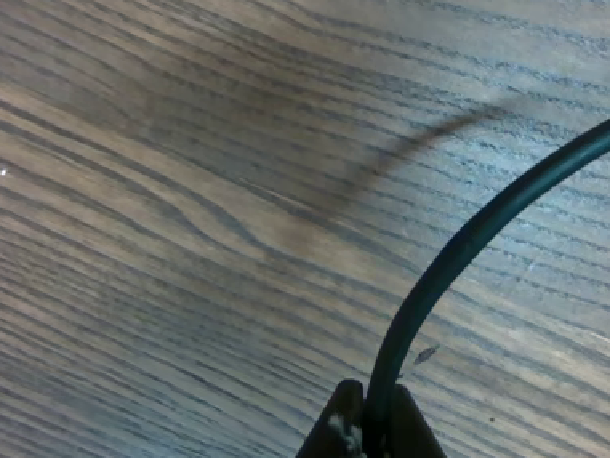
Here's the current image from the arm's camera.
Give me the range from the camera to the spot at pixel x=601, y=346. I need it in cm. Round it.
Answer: 14 centimeters
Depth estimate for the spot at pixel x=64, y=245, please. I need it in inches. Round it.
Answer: 6 inches
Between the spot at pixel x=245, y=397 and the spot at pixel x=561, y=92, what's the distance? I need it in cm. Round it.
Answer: 13 centimeters
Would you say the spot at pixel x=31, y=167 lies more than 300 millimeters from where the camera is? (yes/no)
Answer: no
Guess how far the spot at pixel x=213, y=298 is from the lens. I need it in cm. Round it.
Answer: 15 centimeters
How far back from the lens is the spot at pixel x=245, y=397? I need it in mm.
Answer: 155 millimeters
